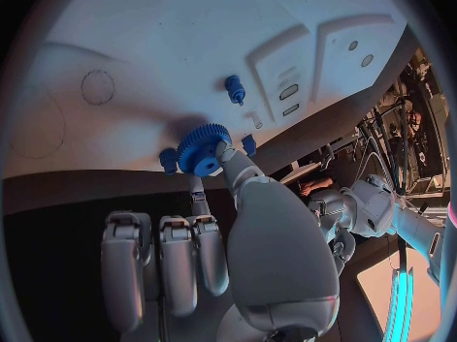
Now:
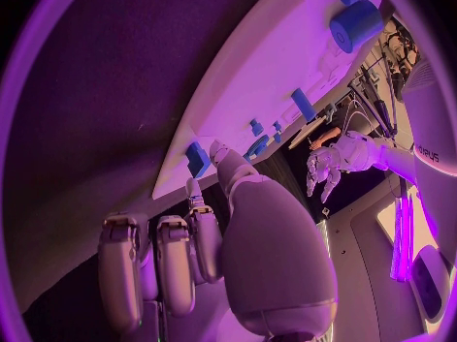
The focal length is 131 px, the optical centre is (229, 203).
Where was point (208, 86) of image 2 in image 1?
out of view
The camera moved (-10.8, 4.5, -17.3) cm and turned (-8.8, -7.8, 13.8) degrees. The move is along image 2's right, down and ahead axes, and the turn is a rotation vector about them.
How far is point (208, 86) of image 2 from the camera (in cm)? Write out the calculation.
In image 1: out of view, so can't triangulate
Depth ≈ 7.7 cm
